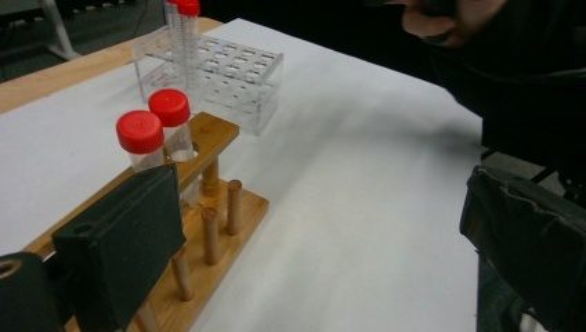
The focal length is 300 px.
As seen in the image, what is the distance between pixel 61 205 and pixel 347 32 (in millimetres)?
850

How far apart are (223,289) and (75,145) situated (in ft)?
0.722

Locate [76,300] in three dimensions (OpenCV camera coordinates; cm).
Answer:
(-4.2, 2.6, 5.8)

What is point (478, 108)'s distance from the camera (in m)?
0.354

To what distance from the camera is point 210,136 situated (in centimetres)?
21.7

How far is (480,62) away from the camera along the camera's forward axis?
30.1 centimetres

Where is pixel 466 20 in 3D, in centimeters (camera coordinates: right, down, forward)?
(15.6, -13.0, 26.5)

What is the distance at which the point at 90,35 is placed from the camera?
1.759 meters

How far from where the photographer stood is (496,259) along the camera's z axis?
0.256 ft

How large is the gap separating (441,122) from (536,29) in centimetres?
18.9

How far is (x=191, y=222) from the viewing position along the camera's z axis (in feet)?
0.800

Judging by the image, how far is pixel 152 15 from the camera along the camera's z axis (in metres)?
2.095

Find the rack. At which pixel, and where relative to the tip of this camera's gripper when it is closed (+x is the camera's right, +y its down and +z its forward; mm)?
[210,132], offset (-70, -31, 108)

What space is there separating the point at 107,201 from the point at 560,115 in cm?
41.3

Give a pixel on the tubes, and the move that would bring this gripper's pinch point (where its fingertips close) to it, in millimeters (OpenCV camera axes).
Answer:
(141, 134), offset (-82, -21, 29)

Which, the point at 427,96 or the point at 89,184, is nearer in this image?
the point at 89,184

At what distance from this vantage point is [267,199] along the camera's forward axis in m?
0.273

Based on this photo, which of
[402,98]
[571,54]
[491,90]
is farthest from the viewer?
[402,98]

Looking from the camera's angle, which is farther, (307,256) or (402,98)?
(402,98)
